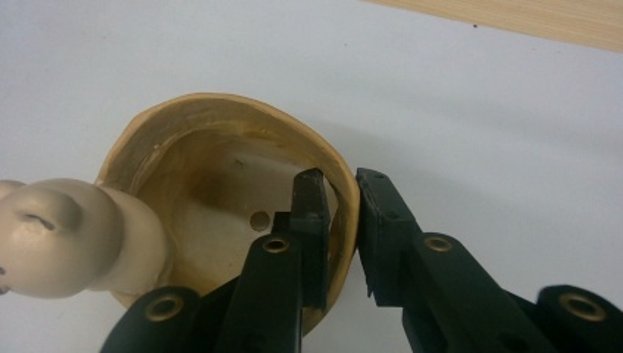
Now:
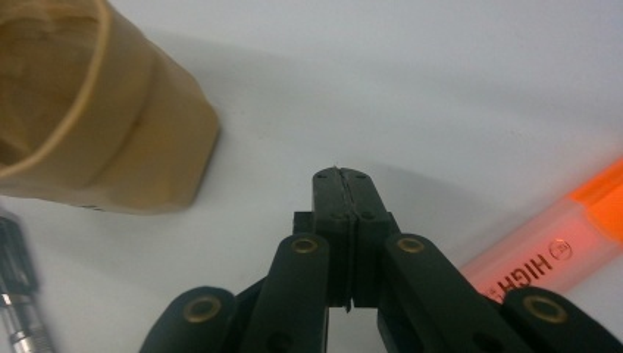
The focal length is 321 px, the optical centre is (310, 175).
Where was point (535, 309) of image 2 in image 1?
on the gripper
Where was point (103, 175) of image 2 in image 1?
out of view
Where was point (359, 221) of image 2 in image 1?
on the gripper
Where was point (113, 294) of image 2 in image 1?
out of view
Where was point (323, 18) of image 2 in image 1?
out of view
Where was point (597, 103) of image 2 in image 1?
out of view
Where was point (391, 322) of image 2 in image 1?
on the gripper
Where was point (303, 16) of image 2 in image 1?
out of view
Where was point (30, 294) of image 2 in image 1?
out of view
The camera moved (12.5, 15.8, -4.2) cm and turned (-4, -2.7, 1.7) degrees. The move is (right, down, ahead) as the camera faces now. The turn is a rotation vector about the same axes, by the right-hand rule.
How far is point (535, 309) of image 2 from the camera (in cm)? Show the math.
In image 1: it moves with the camera, so can't triangulate
Depth by eye ≈ 5.5 cm
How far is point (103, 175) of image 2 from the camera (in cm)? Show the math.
In image 1: out of view, so can't triangulate
Depth by eye ≈ 9.6 cm
